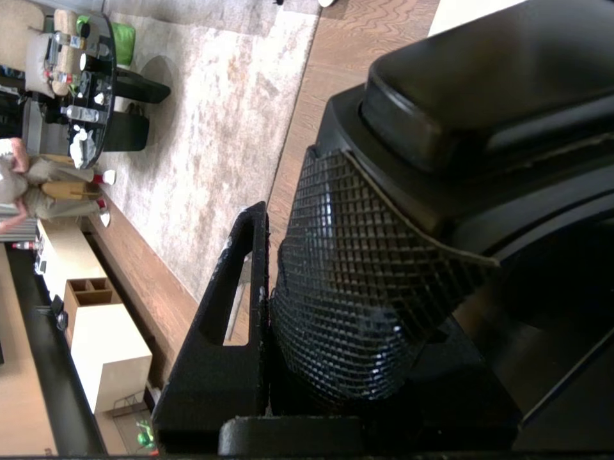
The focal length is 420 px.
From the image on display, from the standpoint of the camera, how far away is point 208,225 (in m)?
2.276

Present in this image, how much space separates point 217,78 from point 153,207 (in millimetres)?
1053

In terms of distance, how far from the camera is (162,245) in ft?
8.870

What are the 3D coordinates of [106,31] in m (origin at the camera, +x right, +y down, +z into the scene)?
(-1.157, -1.145, 2.289)

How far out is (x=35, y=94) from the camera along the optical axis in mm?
3653

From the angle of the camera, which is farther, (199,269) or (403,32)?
(199,269)

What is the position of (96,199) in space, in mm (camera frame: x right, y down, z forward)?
(-1834, -265, 3450)

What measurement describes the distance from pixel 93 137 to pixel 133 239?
914mm

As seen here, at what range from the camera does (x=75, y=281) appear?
297.9cm

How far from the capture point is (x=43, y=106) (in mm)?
4017

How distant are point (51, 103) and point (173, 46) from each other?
1.998m

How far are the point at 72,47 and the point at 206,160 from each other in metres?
1.295

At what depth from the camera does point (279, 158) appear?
185.3 cm

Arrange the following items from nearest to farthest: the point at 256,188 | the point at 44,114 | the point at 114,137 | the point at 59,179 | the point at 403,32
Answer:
1. the point at 403,32
2. the point at 256,188
3. the point at 114,137
4. the point at 59,179
5. the point at 44,114

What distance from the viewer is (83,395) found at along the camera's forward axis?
2.594m

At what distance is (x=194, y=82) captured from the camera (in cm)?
242.8

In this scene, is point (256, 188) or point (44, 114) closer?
point (256, 188)

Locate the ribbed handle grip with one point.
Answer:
(367, 301)
